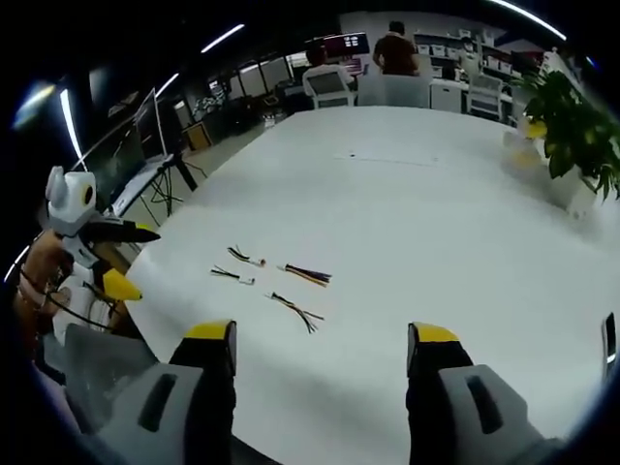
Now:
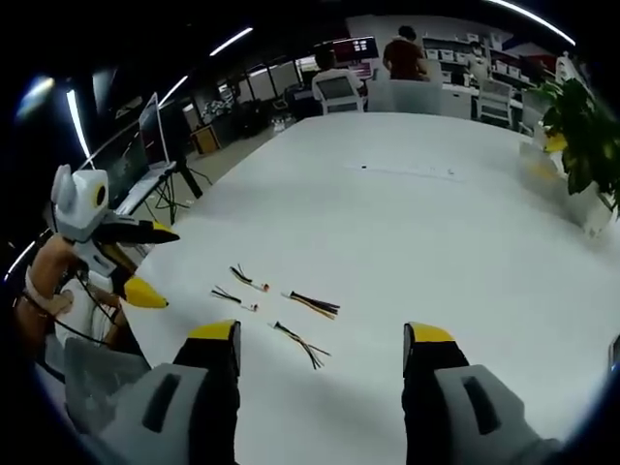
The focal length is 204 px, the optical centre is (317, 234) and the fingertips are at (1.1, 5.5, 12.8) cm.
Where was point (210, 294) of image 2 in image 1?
[210, 273]
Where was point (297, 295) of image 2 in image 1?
[292, 267]
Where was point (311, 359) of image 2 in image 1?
[306, 324]
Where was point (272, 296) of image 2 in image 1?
[269, 270]
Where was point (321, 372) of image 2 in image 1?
[315, 335]
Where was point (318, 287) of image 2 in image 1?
[313, 260]
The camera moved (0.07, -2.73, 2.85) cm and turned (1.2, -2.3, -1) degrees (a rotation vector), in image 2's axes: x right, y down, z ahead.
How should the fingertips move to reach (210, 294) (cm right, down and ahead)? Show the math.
Match in image 1: (210, 273)
Lens distortion: too large to triangulate
Estimated depth ≈ 30.0 cm
Right of the camera ≈ -17.9 cm
Down from the camera ≈ 10.0 cm
From the fingertips = (right, down, depth) − fingertips = (-17.9, 10.0, 30.0) − (1.1, 5.5, 12.8) = (-19.0, 4.5, 17.2) cm
Between the fingers? no
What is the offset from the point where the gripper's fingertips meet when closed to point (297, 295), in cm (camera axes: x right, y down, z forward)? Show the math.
Match in image 1: (292, 267)
Lens distortion: too large to triangulate
Estimated depth ≈ 26.4 cm
Right of the camera ≈ -2.6 cm
Down from the camera ≈ 8.2 cm
From the fingertips = (right, down, depth) − fingertips = (-2.6, 8.2, 26.4) − (1.1, 5.5, 12.8) = (-3.7, 2.7, 13.6) cm
Between the fingers? no
